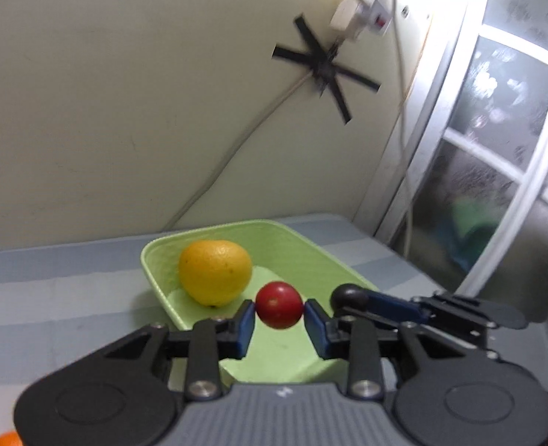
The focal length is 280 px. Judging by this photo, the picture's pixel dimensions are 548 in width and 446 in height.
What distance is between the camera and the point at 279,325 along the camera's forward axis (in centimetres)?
14.4

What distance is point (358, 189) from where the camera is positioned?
57.7 centimetres

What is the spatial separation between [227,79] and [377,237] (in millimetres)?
499

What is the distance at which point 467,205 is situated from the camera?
0.469m

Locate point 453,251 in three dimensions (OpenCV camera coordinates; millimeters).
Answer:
(389, 55, 507)

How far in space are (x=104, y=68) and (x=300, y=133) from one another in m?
0.290

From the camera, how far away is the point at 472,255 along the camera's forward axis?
469 mm

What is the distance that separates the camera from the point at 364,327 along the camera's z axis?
9.8 cm

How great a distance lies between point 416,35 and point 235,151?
1.480 ft

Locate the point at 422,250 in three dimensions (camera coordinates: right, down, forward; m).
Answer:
(0.341, 0.059, 0.567)

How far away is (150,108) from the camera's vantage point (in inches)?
10.42

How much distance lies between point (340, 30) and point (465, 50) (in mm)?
352

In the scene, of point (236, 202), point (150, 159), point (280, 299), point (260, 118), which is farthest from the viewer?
point (236, 202)

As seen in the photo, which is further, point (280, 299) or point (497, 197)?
point (497, 197)

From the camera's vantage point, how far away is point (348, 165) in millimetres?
515

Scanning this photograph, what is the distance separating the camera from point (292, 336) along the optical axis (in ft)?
0.785

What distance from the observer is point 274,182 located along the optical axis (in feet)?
1.422

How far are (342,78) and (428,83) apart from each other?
22.8 centimetres

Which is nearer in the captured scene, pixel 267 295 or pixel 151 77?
pixel 267 295

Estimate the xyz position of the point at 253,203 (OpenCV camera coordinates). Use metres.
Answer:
(-0.031, -0.031, 0.430)

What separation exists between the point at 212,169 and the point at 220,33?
0.580ft

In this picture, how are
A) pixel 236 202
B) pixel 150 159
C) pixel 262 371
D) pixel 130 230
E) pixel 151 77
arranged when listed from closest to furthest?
pixel 262 371 → pixel 151 77 → pixel 150 159 → pixel 130 230 → pixel 236 202
